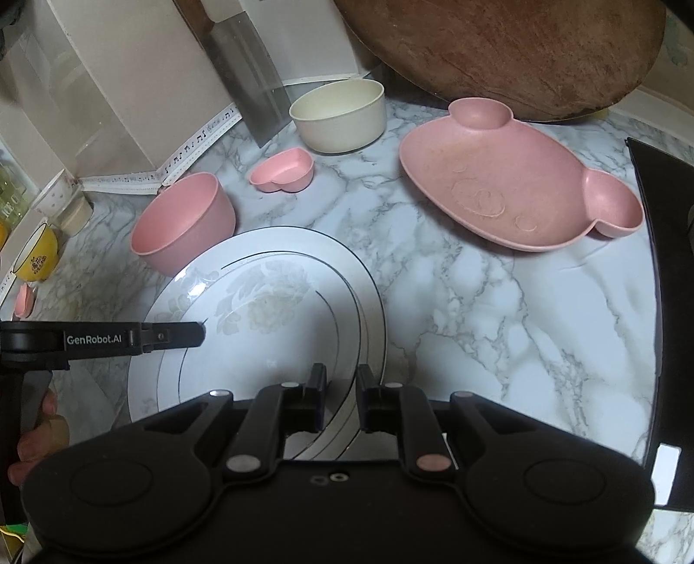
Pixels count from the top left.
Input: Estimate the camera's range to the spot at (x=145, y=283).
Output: 33.2 cm
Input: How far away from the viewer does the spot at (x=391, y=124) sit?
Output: 37.1 cm
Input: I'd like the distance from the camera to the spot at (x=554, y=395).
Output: 16.5 cm
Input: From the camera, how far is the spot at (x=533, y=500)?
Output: 4.1 cm
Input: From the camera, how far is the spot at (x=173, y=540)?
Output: 3.3 cm
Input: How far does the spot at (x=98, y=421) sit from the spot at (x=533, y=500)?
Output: 36.3 cm
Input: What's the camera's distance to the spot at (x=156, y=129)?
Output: 30.1 cm
